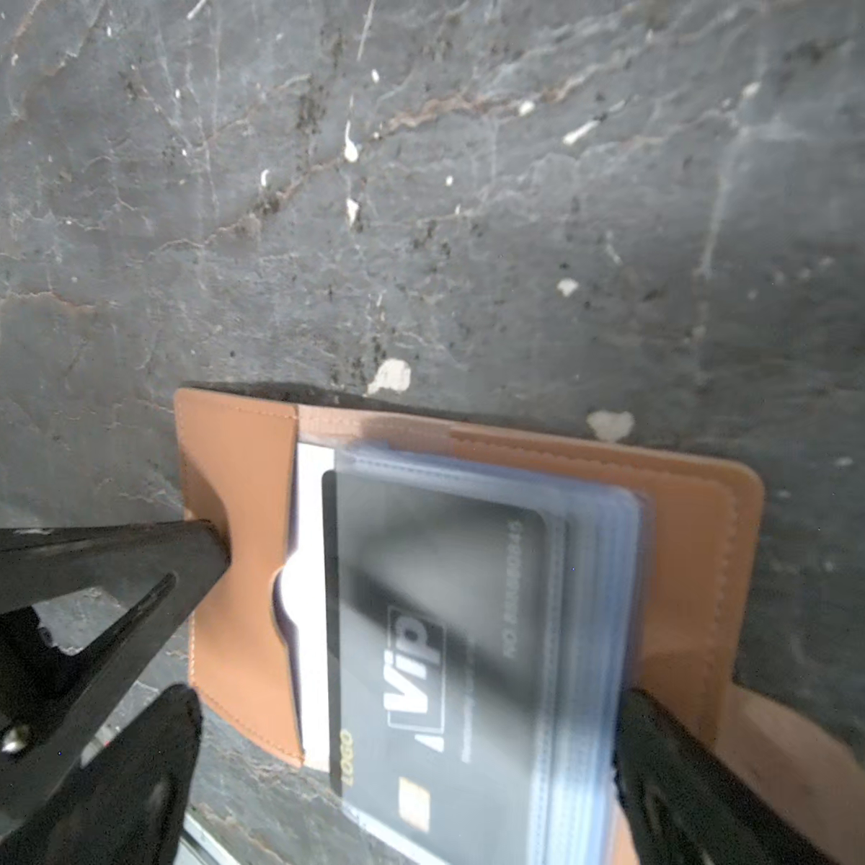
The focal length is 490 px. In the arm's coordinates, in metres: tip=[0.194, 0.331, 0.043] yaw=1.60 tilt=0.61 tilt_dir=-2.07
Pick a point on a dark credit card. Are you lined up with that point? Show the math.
Dark credit card: at (435, 560)
Going straight down, the gripper lands at: (441, 661)
Gap right in the image ≈ -0.001 m
Gap up in the image ≈ 0.022 m
Image right, in the arm's axes = (cos(yaw), sin(yaw)) = (cos(1.60), sin(1.60)) = (-0.029, 1.000)
Image up, in the arm's axes = (-sin(yaw), cos(yaw)) = (-1.000, -0.029)
Move = gap right × image right + gap up × image up = -0.001 × (-0.029, 1.000) + 0.022 × (-1.000, -0.029) = (-0.022, -0.002) m
Goal = tip + move = (0.194, 0.331) + (-0.022, -0.002) = (0.172, 0.329) m
Distance to move = √((-0.022)² + (-0.002)²) = 0.022 m
Lined up (within 0.02 m)? 0.022 ≥ 0.02, so no
